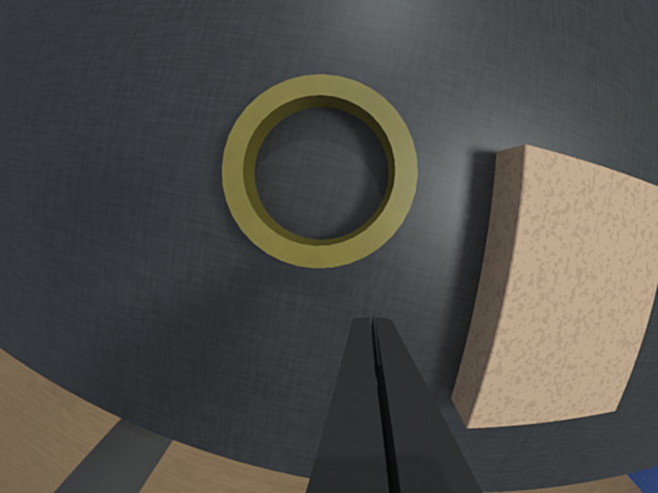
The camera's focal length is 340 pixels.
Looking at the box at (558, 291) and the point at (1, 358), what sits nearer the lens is the box at (558, 291).
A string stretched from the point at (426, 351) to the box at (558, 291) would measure 0.09 meters.
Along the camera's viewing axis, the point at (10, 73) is 0.18 meters out.
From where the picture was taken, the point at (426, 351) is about 0.20 meters away.
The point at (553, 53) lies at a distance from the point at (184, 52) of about 0.24 meters.
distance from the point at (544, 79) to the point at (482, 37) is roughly 0.05 meters
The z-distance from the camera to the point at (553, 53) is 0.17 meters.
